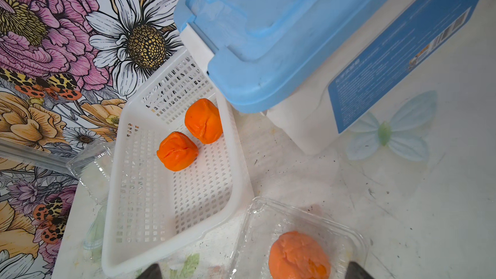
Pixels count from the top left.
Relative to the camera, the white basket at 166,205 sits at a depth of 396 mm.
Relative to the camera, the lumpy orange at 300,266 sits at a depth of 194 mm.
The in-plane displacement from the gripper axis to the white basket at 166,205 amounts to 178 mm left and 165 mm down.
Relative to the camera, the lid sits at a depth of 144 mm.
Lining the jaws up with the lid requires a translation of 13 mm right and 106 mm up.
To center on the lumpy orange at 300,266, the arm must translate right.
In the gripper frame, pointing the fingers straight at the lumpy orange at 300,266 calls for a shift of 47 mm right and 88 mm down.
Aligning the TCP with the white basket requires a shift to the left.
